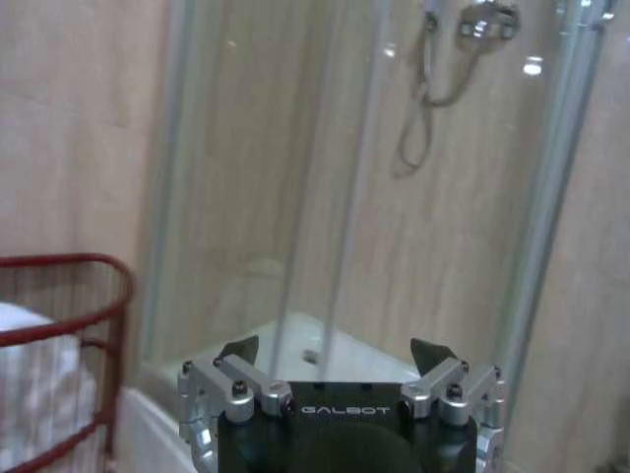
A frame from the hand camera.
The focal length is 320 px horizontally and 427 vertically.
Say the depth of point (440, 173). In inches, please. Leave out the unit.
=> 47.0
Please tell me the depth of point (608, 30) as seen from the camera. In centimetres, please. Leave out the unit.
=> 70.5
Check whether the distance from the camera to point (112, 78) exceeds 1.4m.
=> No
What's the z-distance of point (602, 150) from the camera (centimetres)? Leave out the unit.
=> 98.7
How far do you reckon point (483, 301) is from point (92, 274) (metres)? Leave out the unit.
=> 1.142
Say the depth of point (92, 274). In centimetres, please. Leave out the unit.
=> 63.9
